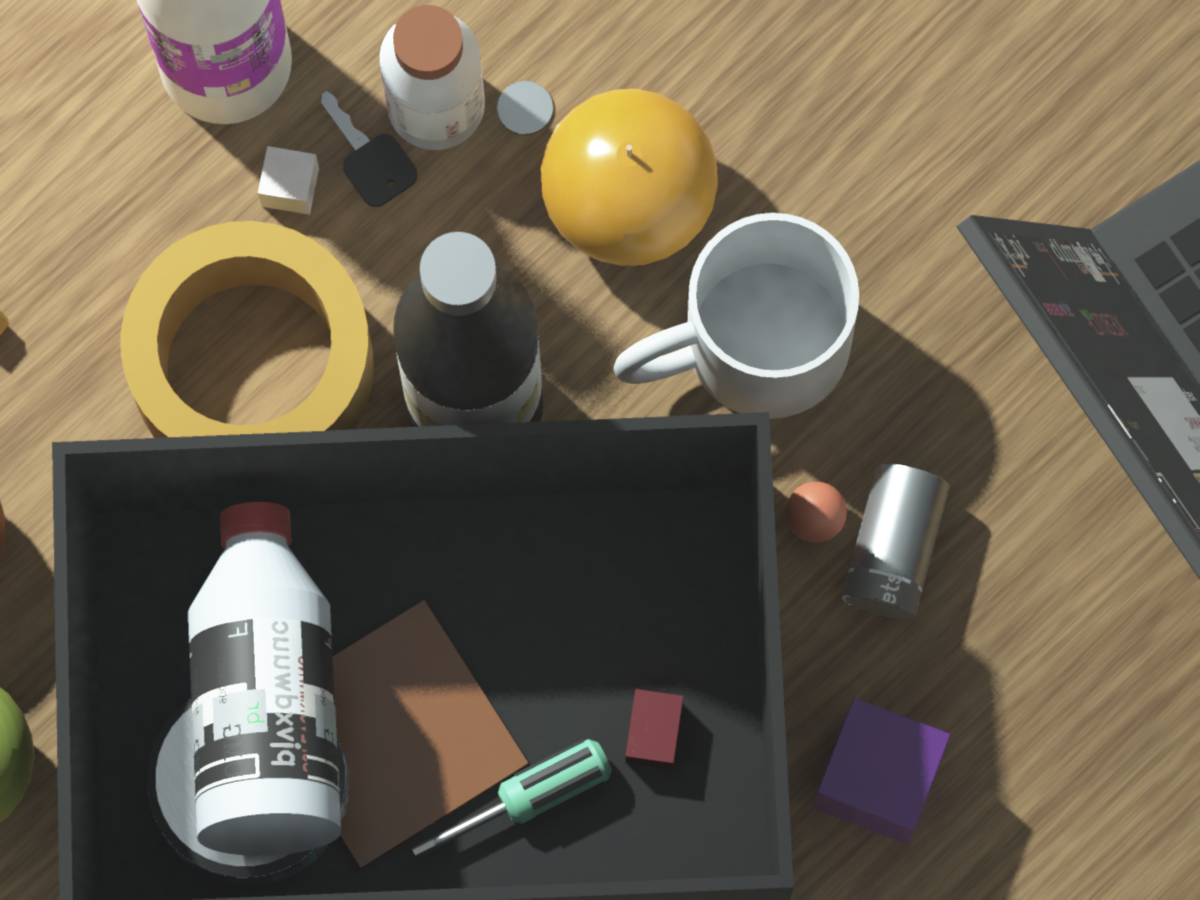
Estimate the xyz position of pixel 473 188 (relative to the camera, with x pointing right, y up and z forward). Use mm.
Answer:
(-57, 117, 2183)

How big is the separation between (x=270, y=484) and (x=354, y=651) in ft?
0.276

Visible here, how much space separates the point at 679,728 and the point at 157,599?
23.6cm

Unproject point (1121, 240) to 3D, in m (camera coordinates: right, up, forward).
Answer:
(0.232, 0.093, 2.164)

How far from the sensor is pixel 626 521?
7.038 feet

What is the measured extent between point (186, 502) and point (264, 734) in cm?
15.5

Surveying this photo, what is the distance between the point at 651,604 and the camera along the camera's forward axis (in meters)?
2.137

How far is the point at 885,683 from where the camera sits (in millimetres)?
2131

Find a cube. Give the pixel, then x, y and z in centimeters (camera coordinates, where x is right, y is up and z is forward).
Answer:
[881,771], at (12.0, -13.7, 207.7)

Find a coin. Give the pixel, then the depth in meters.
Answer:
(525, 108), 2.189 meters

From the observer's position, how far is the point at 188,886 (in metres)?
2.109

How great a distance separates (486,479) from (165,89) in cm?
24.3

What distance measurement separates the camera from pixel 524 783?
209.8 cm

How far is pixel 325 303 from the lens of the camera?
6.961 ft

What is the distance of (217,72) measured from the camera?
211.6 centimetres

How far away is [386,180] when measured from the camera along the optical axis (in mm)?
2181
